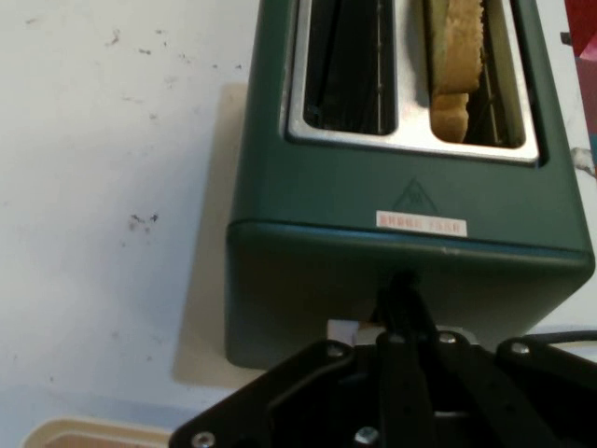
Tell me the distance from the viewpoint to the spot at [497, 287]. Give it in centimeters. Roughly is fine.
Around 20 cm

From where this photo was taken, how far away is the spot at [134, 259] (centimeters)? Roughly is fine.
Around 34 cm

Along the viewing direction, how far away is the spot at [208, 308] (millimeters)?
Around 332 mm

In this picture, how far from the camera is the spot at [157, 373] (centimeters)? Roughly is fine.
Around 31 cm

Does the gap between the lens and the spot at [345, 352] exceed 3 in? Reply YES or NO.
YES

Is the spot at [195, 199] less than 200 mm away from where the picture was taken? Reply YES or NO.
NO

